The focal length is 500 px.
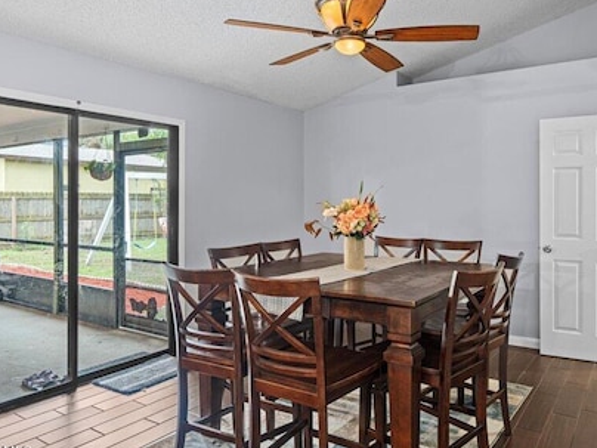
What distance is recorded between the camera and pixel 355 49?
260cm

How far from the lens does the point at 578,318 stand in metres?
4.09

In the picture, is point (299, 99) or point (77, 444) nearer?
point (77, 444)

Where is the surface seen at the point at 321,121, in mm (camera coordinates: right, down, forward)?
(276, -1192, 5818)

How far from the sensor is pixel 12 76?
10.8 feet

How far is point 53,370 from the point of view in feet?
12.3

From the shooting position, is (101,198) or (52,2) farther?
(101,198)

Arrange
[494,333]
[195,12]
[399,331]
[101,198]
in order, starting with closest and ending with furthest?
1. [399,331]
2. [494,333]
3. [195,12]
4. [101,198]

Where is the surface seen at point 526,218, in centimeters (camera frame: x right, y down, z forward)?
(211, -5, 448)

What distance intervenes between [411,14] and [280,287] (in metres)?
2.86

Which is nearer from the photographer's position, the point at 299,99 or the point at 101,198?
the point at 101,198

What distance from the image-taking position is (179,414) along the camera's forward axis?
2431mm

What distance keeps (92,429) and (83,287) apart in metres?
1.17

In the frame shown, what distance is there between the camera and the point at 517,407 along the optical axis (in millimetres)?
3146

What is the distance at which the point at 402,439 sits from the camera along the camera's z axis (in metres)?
2.11

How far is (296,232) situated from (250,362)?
12.2 ft

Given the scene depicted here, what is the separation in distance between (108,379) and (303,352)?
2.41 m

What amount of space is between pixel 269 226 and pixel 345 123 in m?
1.44

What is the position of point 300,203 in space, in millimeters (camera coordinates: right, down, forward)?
(38, -248, 5958)

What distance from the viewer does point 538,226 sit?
4.42 metres

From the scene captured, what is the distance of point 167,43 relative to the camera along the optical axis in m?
3.70

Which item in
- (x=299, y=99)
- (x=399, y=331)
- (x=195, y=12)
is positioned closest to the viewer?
(x=399, y=331)

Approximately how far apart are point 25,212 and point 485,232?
3.82m
